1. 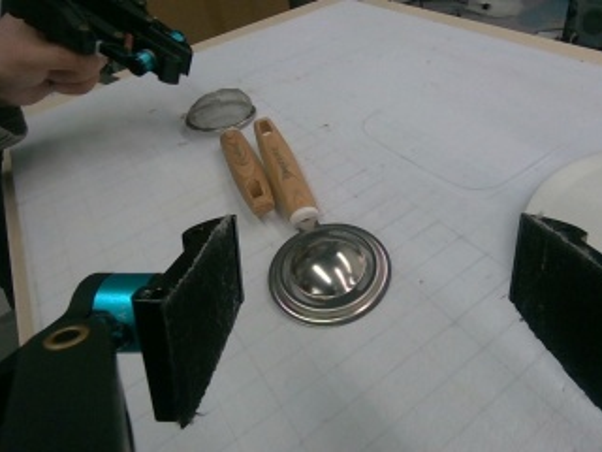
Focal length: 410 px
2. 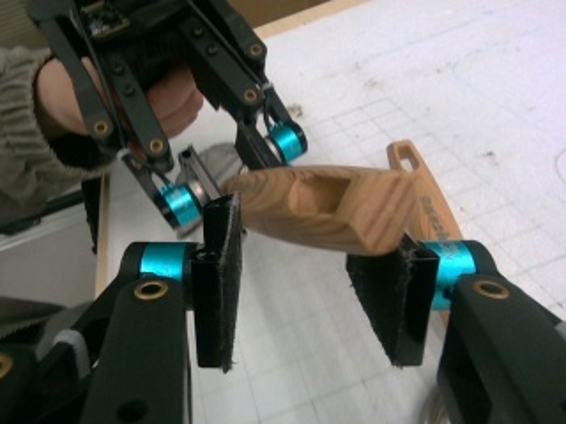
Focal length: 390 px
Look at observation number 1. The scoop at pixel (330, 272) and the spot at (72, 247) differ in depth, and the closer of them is the scoop at pixel (330, 272).
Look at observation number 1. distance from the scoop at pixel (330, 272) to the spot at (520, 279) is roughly 14.7 cm
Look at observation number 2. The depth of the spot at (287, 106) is 34.4 cm.
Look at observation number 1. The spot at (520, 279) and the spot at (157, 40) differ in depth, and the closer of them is the spot at (520, 279).
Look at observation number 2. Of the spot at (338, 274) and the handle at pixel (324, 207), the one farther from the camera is the spot at (338, 274).
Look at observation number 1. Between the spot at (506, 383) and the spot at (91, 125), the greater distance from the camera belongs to the spot at (91, 125).
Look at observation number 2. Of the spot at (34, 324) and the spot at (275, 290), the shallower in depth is the spot at (275, 290).
